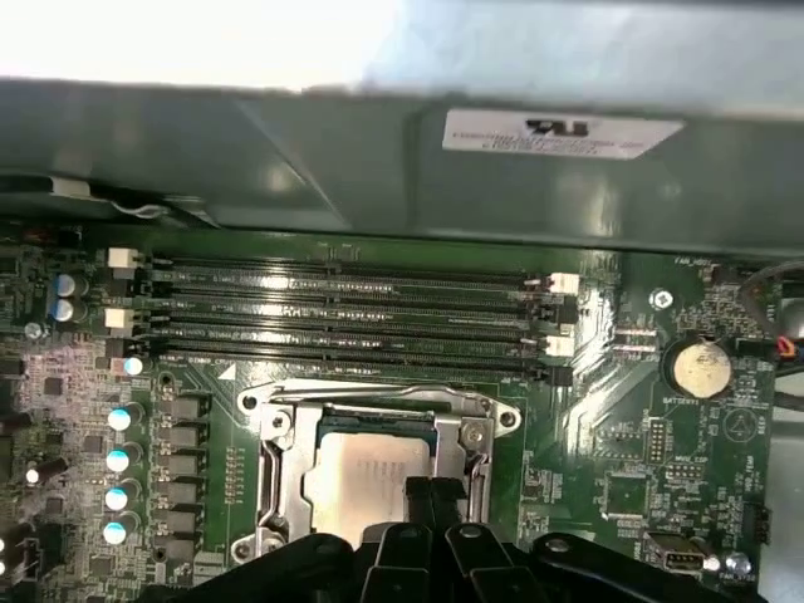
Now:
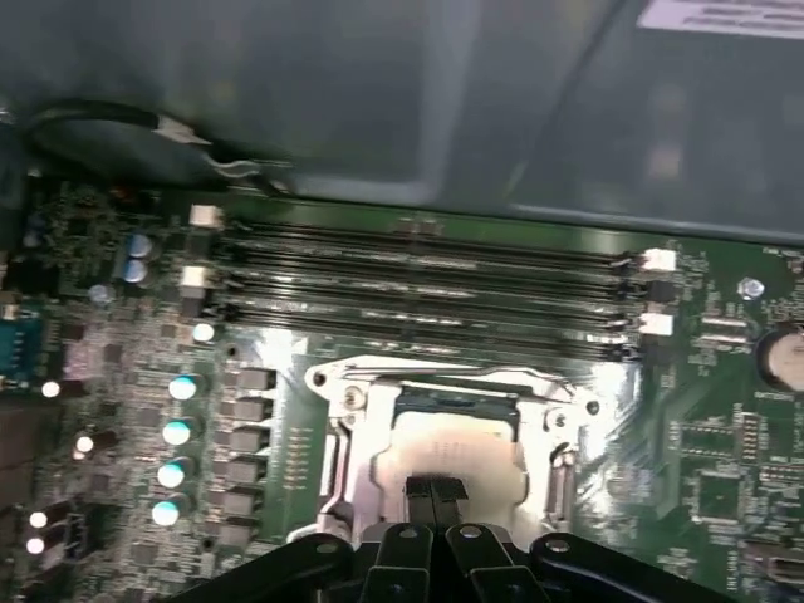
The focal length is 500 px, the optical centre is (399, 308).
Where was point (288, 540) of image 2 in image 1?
[233, 548]
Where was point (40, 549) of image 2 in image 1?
[2, 571]
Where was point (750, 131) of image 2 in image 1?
[602, 198]
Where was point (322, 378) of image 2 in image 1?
[252, 402]
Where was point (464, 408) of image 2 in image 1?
[384, 427]
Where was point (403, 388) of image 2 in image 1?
[327, 410]
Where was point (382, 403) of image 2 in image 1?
[308, 425]
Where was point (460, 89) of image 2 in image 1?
[312, 173]
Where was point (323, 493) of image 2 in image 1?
[258, 508]
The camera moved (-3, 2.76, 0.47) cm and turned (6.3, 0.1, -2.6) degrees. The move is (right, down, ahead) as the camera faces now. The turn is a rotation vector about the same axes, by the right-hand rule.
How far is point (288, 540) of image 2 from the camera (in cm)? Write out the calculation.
In image 1: (233, 548)
Lens distortion: small
Corrected for the turn = (233, 548) rotated by (-6.3, -0.1, 2.6) degrees = (209, 611)
Disparity in x = 209 - 288 = -79 px
Pixels from centre = 209 - 399 = -190 px
Depth = (focal length · move right - pixels from centre · move ahead) / disparity = (500 · (-3) - (-190) · 0.47) / (-79) = (-1500 - (-89.3)) / (-79) = -1410.7 / (-79) = 17.9 cm
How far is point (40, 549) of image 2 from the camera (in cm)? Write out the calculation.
In image 1: (2, 571)
Lens distortion: small
Corrected for the turn = (2, 571) rotated by (-6.3, -0.1, 2.6) degrees = (-39, 626)
Disparity in x = -39 - 40 = -79 px
Pixels from centre = -39 - 399 = -438 px
Depth = (focal length · move right - pixels from centre · move ahead) / disparity = (500 · (-3) - (-438) · 0.47) / (-79) = (-1500 - (-205.86)) / (-79) = -1294.14 / (-79) = 16.4 cm
